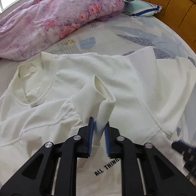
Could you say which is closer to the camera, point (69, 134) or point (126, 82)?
point (69, 134)

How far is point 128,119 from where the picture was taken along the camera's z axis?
173 mm

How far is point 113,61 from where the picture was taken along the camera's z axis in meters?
0.232

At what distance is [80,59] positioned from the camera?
0.738ft

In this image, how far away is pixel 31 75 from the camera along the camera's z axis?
8.58 inches

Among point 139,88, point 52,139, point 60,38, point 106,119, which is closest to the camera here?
point 106,119

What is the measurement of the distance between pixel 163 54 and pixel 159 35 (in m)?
0.198

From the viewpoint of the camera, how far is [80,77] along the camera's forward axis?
0.208 m

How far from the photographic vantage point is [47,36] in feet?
0.735

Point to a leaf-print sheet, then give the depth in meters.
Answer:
[151, 36], 0.340 meters

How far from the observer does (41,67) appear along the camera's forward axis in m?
0.229

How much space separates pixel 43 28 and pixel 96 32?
21.0cm

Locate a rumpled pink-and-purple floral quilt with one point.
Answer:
[41, 25]

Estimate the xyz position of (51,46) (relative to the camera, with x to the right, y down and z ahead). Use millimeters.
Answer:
(-159, -177, 252)

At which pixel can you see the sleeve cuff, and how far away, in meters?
(103,108), 0.096 meters

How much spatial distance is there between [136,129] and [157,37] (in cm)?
50.0

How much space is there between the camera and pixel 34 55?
0.240 meters

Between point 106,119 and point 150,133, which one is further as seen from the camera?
point 150,133

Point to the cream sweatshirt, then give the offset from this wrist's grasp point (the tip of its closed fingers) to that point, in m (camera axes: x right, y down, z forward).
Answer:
(129, 81), offset (0.072, -0.072, 0.075)

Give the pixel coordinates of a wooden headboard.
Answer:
(189, 22)

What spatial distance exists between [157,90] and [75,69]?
0.698 feet

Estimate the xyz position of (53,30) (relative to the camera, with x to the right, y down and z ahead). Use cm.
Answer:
(-15.1, -22.8, 22.2)
